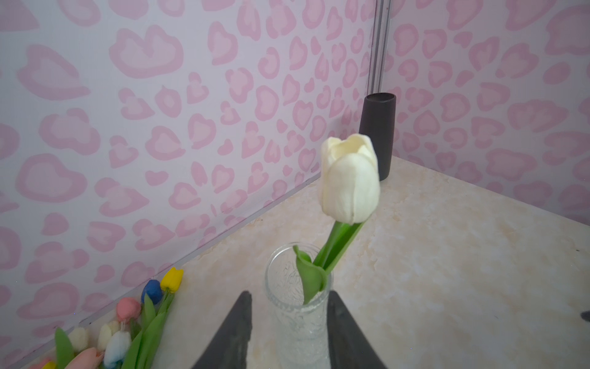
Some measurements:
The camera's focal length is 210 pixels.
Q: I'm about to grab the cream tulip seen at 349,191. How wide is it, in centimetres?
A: 2.7 centimetres
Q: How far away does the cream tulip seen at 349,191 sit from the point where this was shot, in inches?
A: 3.7 inches
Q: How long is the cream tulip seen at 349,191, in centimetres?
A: 3.9 centimetres
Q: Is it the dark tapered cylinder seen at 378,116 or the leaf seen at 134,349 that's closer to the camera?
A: the leaf
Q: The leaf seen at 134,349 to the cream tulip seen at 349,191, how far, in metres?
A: 0.394 metres
